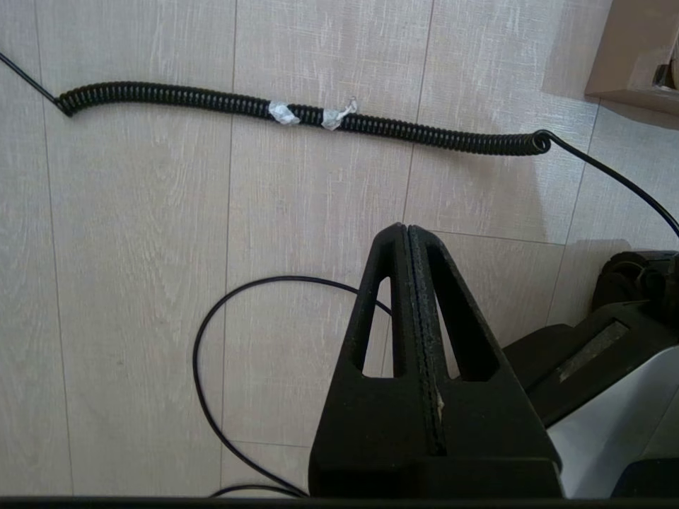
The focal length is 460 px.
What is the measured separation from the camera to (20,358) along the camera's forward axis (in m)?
0.60

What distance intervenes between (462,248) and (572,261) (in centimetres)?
13.9

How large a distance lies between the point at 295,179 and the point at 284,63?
125 millimetres

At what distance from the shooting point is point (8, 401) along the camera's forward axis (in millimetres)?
620

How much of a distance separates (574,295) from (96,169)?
59.2cm

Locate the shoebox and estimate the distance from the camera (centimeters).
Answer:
[628, 63], 44.0 centimeters

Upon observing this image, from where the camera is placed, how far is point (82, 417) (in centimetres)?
62.2

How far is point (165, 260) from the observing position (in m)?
0.56

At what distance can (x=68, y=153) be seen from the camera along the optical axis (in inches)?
21.12

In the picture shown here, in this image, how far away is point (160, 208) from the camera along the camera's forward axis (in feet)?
1.80

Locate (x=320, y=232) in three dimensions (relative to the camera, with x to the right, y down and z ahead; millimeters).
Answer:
(-21, -27, 552)

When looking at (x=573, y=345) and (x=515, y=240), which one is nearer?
(x=573, y=345)

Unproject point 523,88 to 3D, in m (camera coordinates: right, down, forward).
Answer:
(0.207, -0.187, 0.506)

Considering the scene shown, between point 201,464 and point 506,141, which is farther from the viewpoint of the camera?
point 201,464

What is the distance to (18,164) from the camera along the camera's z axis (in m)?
0.54

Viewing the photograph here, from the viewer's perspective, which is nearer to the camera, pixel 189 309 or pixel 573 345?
pixel 573 345

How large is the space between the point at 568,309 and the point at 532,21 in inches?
13.46

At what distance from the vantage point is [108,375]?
0.61 metres
